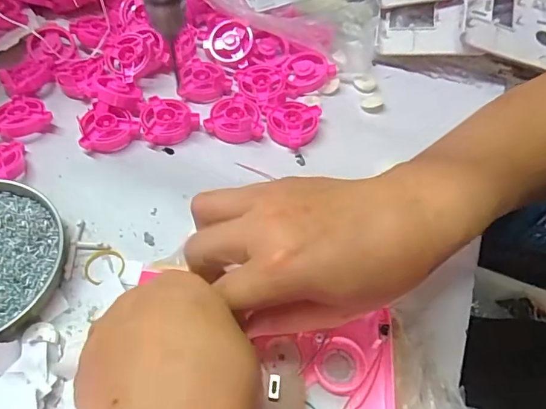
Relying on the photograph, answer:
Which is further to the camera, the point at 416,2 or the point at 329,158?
the point at 416,2

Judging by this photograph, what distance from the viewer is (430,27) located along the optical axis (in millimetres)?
497

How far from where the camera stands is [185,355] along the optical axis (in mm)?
161

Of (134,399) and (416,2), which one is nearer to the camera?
(134,399)

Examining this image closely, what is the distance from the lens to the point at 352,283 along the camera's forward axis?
8.38 inches

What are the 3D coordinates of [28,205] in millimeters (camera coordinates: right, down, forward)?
(-192, 1, 334)

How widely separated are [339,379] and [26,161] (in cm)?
31.6

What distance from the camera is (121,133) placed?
394mm

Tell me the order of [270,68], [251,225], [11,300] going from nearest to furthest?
[251,225] → [11,300] → [270,68]

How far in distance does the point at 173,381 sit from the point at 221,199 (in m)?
0.11

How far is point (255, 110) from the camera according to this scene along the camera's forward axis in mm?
425

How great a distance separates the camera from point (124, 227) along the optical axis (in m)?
0.35

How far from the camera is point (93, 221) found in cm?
35.1

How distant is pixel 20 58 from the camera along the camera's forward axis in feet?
1.46

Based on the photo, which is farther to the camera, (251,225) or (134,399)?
(251,225)

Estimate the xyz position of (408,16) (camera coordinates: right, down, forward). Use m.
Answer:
(0.149, -0.208, 0.505)

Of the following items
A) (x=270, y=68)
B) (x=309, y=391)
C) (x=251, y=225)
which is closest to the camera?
(x=251, y=225)

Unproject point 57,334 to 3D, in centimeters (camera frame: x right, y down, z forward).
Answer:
(-14.8, 8.9, 29.3)

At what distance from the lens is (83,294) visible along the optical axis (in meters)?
0.32

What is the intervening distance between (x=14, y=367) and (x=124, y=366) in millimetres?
153

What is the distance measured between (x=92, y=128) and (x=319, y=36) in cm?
25.0

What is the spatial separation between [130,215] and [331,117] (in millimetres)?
218

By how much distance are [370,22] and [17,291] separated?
1.437 feet
